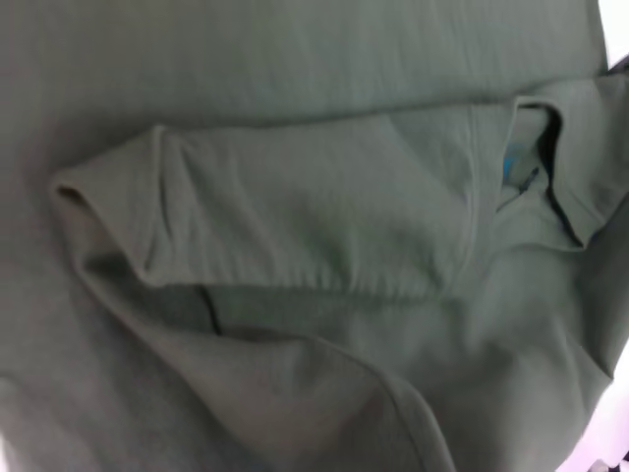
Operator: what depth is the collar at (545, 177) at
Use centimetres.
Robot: Approximately 39.4 centimeters.
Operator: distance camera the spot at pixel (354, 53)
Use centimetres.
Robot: I'd say 24.1 centimeters.
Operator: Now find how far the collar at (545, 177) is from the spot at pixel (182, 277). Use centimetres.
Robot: About 30.5 centimeters.
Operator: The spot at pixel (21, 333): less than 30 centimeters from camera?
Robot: yes
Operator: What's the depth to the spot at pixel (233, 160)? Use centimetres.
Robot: Around 17.9 centimeters.
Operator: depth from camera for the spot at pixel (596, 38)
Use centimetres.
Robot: 45.7 centimeters, roughly.
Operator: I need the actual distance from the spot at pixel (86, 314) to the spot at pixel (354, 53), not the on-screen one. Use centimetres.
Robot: The distance is about 14.8 centimeters.
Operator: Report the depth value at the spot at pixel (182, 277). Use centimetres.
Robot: Its depth is about 16.1 centimeters.
